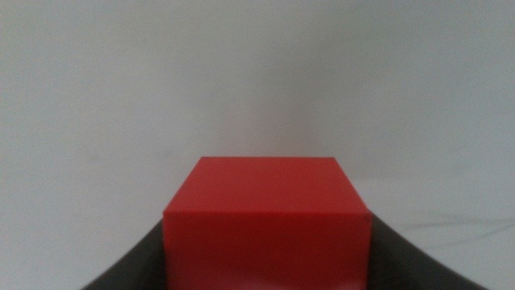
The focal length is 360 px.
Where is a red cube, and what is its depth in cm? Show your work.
Position in the image: (267, 220)
Opposite edges: (163, 223), (370, 223)
Apparent size = 370 - 163 = 207 px
Actual size ≈ 5.4 cm
Depth = focal length · actual size / apparent size = 360 · 5.4 / 207 = 9.4 cm
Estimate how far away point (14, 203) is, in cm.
16.7
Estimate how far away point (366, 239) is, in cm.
9.5
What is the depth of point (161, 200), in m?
0.17
